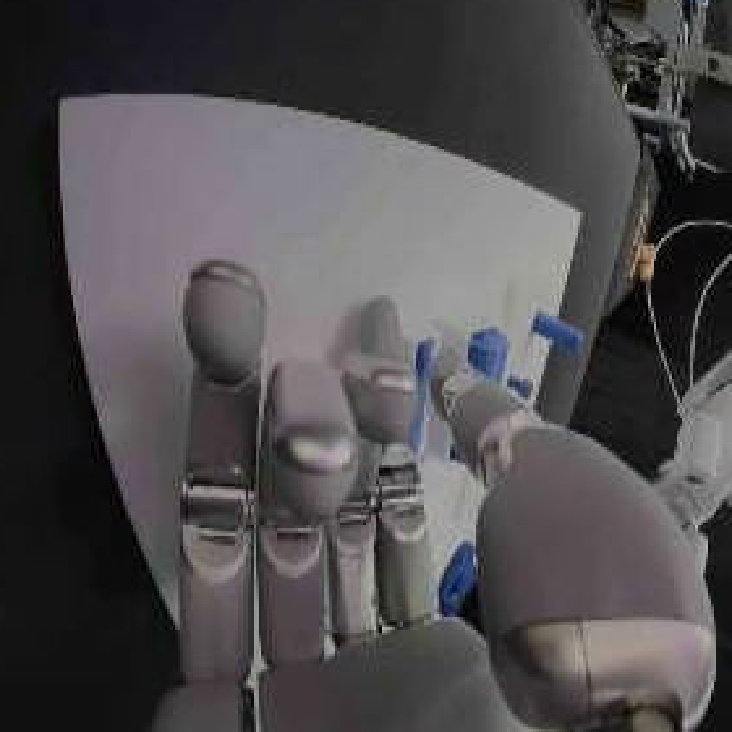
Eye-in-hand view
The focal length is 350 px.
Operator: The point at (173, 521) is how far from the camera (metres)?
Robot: 0.101 metres.
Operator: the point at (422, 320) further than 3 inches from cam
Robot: Yes.
